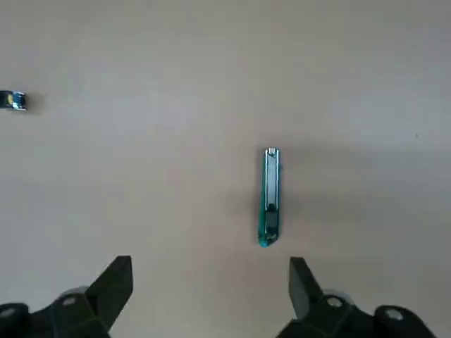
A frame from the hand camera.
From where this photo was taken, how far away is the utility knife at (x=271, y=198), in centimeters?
~45.7 cm

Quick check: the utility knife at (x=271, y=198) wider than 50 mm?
nope

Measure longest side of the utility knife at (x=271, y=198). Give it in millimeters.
~169 mm

